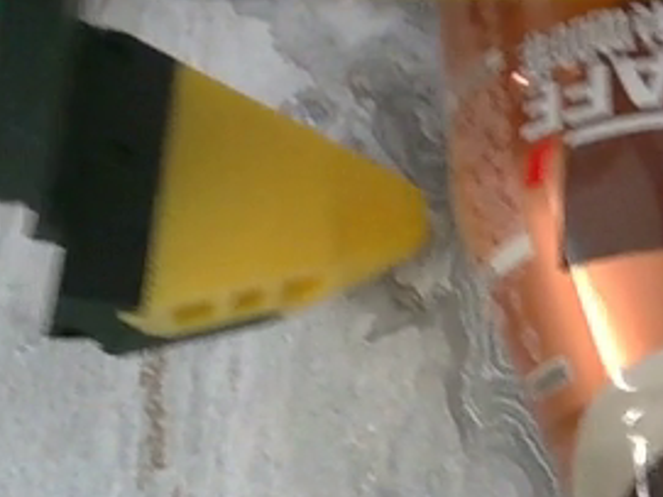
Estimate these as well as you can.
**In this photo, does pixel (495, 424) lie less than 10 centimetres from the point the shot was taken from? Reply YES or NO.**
NO.

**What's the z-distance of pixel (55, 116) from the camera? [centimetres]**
Pixel (55, 116) sits about 11.9 centimetres away.

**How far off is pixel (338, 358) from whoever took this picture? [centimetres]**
I'd estimate 22.1 centimetres.

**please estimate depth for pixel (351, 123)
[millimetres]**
Estimated at 263 millimetres.

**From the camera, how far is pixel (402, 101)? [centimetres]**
The depth is 25.2 centimetres.

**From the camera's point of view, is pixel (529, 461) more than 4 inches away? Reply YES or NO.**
YES.

